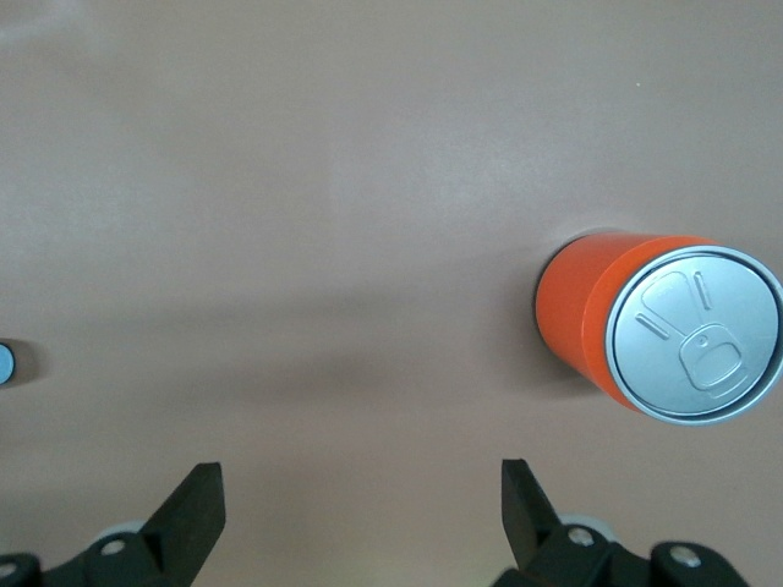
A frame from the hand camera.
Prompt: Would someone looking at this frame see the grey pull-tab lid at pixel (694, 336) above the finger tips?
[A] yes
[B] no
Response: A

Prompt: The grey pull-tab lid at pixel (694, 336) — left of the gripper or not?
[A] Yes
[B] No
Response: B

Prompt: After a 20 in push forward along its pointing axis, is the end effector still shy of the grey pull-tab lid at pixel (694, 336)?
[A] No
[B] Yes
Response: A

